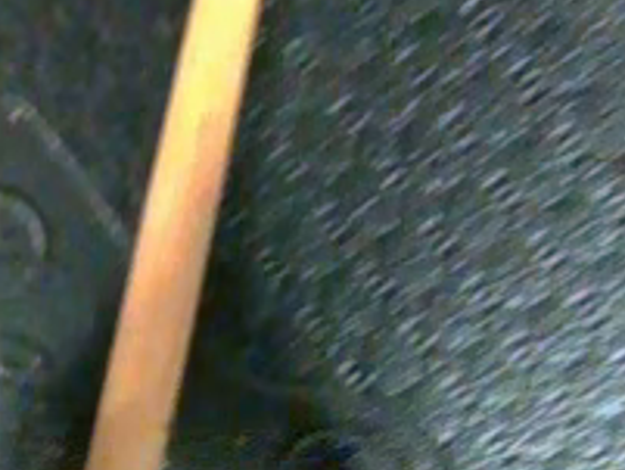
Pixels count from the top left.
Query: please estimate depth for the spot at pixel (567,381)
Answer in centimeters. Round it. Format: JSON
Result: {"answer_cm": 10}
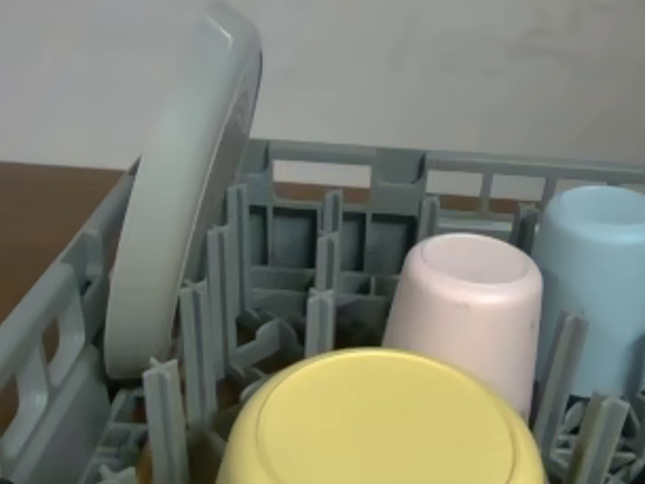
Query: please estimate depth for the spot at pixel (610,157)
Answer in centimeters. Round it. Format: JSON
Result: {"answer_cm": 60}
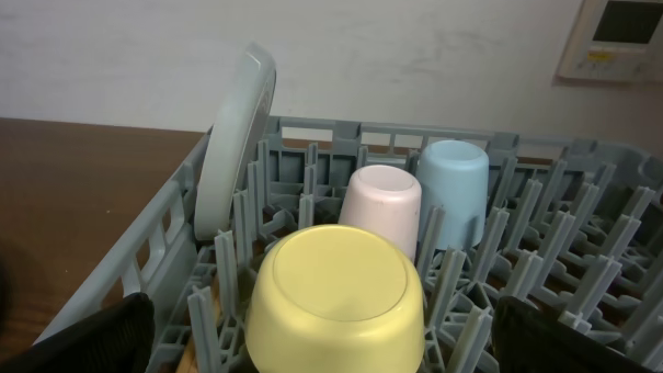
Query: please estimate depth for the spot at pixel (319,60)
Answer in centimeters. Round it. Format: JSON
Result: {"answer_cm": 56}
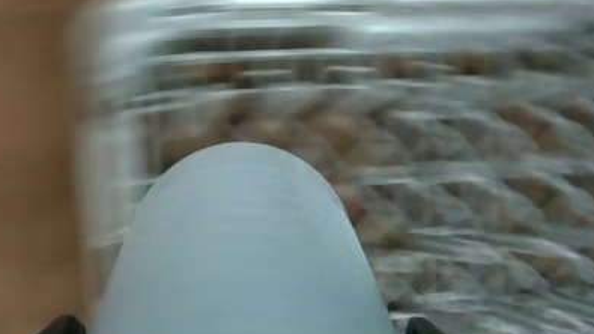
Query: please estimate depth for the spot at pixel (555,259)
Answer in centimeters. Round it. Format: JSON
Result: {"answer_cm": 41}
